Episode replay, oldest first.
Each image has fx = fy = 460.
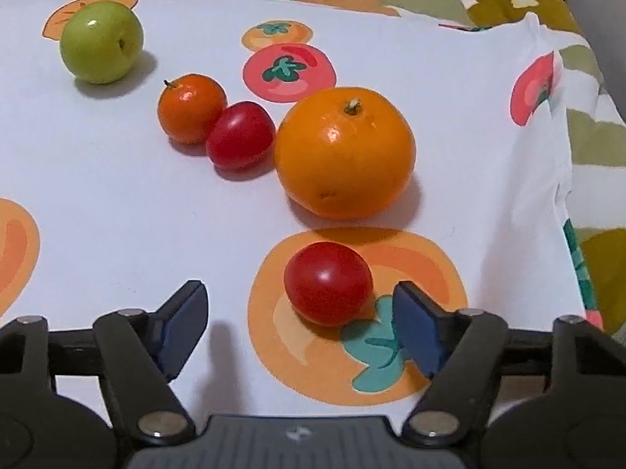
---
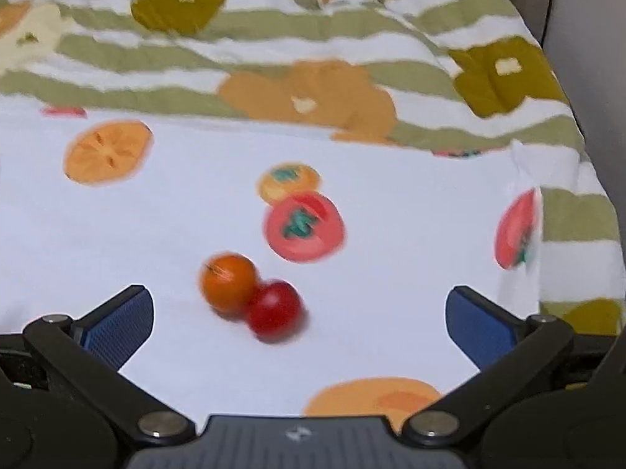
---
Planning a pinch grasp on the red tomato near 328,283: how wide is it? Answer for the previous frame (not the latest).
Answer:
3.3 centimetres
